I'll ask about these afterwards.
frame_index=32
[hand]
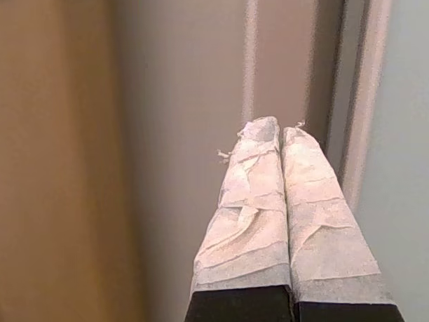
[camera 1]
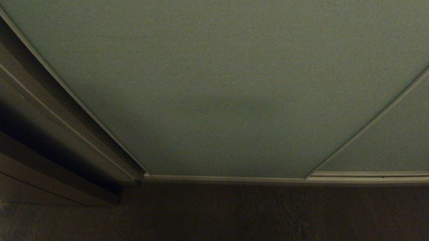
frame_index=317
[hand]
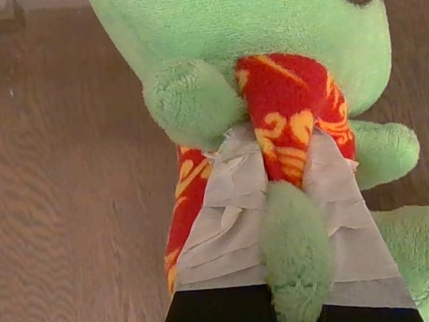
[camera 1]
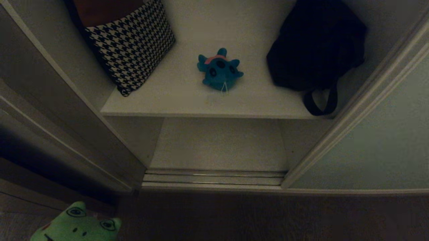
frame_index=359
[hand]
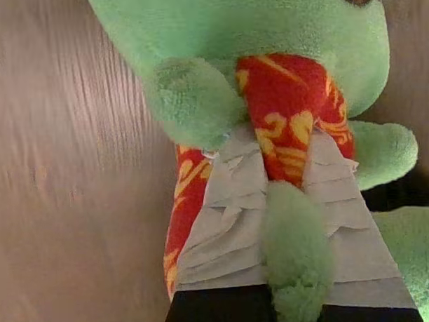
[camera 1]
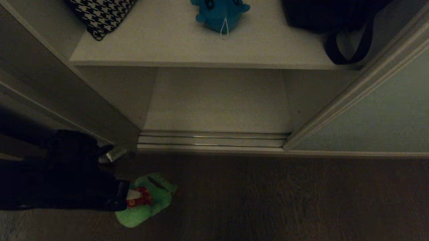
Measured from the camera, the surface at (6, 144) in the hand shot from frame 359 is 0.470 m away.
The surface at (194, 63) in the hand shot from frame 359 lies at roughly 0.124 m from the camera.
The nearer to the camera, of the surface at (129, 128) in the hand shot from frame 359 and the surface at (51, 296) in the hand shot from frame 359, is the surface at (129, 128) in the hand shot from frame 359.
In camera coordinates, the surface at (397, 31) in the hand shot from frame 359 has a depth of 0.591 m.
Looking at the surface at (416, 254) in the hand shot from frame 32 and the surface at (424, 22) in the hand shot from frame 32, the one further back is the surface at (416, 254) in the hand shot from frame 32.
